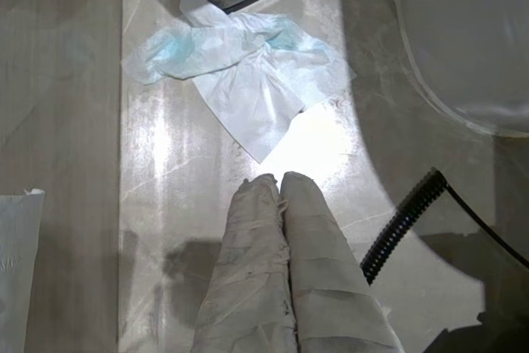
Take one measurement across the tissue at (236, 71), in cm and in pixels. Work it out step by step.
Physical size ≈ 14.0 cm
Endpoints: (211, 109), (275, 14)
Apparent size = √((275 - 211)² + (109 - 14)²) = 115 px
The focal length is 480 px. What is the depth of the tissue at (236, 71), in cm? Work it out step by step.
Distance from the camera = focal length × physical size / apparent size = 480 × 14.0 / 115 = 58.4 cm
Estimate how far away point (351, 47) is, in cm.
59.1
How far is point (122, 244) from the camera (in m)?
0.610
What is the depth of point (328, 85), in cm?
59.1
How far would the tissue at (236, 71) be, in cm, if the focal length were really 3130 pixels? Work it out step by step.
Distance from the camera = focal length × physical size / apparent size = 3130 × 14.0 / 115 = 381.0 cm
